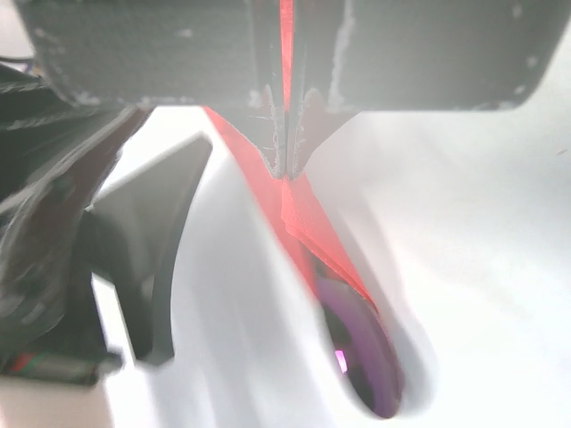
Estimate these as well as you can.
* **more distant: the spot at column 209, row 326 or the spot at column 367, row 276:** the spot at column 209, row 326
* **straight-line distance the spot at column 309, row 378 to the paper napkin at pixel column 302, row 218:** 77 mm
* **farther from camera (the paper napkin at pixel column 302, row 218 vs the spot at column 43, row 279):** the paper napkin at pixel column 302, row 218
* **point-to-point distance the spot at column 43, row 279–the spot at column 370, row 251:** 121 mm
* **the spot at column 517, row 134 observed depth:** 126 mm
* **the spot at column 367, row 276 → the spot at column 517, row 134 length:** 80 mm
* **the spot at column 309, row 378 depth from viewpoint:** 164 mm
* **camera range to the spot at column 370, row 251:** 154 mm
